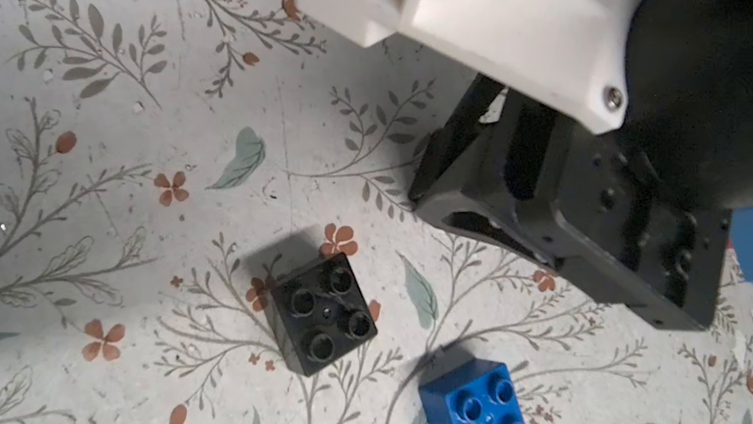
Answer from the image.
**How broad is the square studded black brick seen at column 321, row 304?
Options: 50 mm | 31 mm**
31 mm

